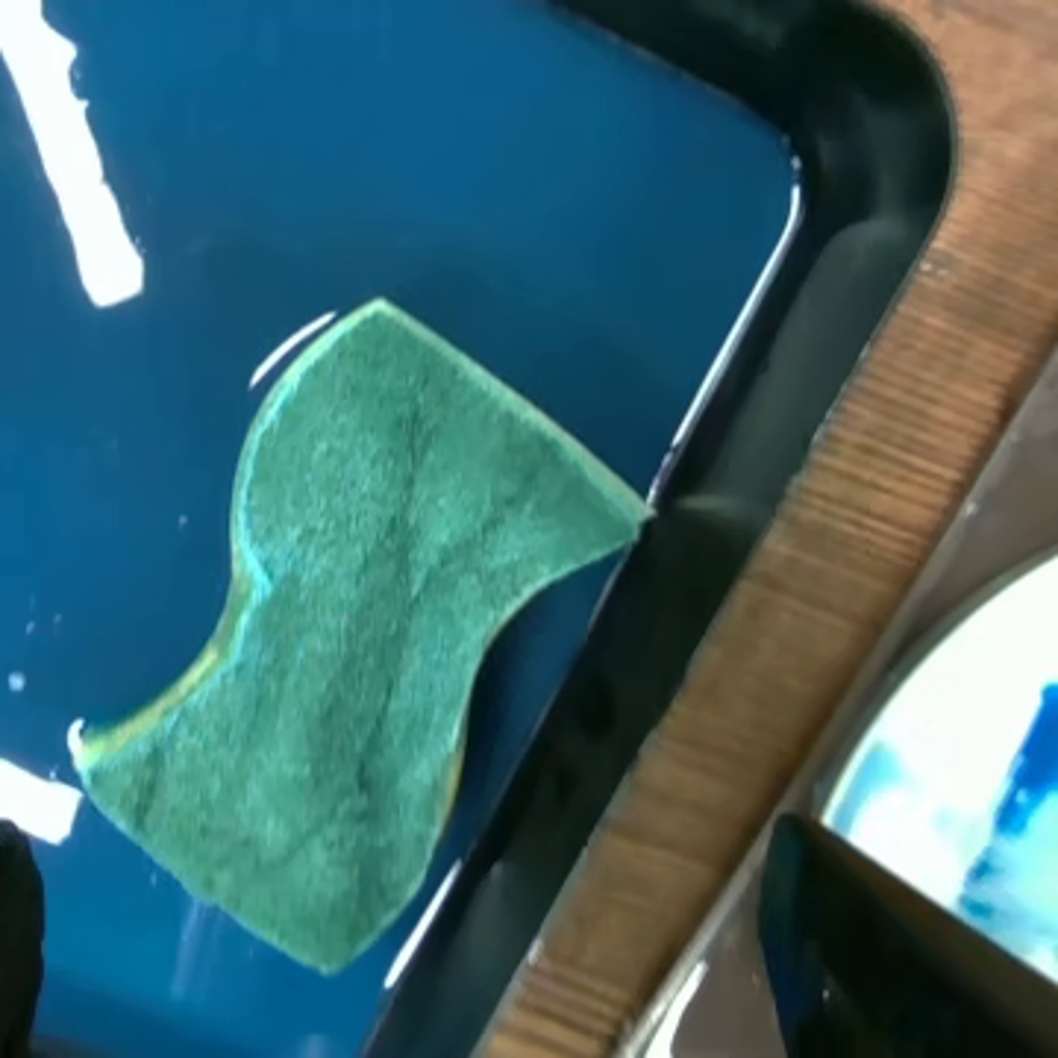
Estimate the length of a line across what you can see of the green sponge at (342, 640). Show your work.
Physical size: about 11.3 cm
Opposite edges: (188, 890), (502, 383)
Apparent size = sqrt((502 - 188)^2 + (890 - 383)^2) = 596 px
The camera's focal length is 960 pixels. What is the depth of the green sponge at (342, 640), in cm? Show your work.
Distance = focal length * physical size / apparent size = 960 * 11.3 / 596 = 18.2 cm
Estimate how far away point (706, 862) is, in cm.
22.1
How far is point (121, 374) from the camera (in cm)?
19.6
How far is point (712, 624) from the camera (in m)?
0.165
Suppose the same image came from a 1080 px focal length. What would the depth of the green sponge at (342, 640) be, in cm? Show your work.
Distance = focal length * physical size / apparent size = 1080 * 11.3 / 596 = 20.5 cm
